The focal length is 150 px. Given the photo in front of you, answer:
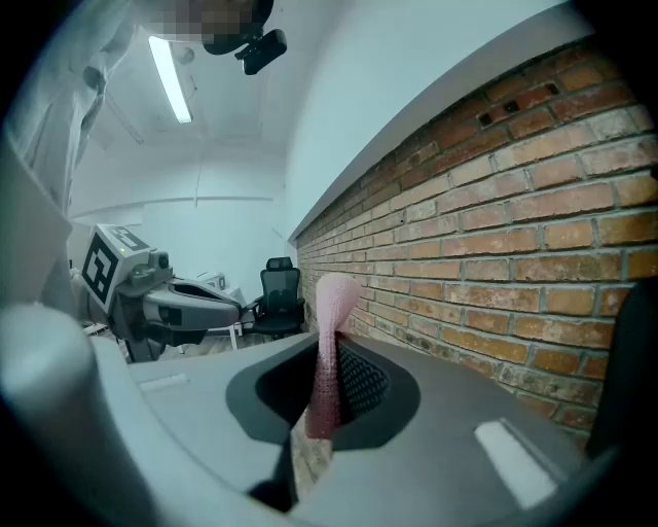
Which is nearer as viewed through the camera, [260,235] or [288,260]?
[288,260]

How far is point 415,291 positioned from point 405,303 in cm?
6.4

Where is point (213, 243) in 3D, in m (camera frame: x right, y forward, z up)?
(-1.745, 2.071, 0.218)

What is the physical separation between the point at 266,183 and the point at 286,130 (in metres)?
0.966

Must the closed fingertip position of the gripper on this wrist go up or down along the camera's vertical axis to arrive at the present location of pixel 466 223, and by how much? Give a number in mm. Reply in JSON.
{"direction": "up", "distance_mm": 136}

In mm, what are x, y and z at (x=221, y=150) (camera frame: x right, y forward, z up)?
(-1836, 2077, 1859)

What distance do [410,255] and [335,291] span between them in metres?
0.444

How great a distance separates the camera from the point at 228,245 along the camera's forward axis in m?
2.154

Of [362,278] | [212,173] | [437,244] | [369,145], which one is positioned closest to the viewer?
[437,244]

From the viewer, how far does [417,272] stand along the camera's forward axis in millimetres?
449

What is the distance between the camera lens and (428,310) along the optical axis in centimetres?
40.8

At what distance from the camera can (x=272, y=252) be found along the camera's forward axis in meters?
2.375

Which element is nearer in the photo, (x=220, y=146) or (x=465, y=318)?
(x=465, y=318)

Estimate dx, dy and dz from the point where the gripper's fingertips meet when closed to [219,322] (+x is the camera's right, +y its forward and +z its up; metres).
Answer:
(-0.112, 0.038, -0.019)

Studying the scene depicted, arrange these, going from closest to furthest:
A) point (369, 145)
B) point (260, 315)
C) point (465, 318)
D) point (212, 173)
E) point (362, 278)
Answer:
point (465, 318)
point (369, 145)
point (362, 278)
point (260, 315)
point (212, 173)

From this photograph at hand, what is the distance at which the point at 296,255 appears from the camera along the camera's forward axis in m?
2.415

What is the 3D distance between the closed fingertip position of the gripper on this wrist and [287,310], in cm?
203.3

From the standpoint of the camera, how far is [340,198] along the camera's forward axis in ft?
3.040

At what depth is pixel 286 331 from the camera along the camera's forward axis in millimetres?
1477

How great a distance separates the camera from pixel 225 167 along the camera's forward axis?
2.112 meters

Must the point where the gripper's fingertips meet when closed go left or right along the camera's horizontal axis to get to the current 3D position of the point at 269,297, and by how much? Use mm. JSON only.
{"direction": "left", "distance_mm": 747}

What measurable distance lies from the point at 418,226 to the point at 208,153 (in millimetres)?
3284

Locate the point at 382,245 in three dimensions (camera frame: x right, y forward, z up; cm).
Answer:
(22.3, 60.1, 4.9)

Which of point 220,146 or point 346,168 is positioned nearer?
point 346,168

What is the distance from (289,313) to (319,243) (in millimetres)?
1059

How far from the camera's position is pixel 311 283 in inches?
64.80

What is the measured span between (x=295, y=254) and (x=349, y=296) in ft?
7.764
